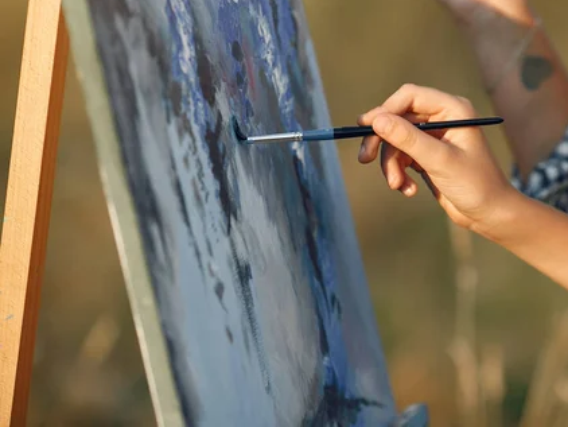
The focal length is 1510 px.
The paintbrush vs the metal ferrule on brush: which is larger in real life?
The paintbrush
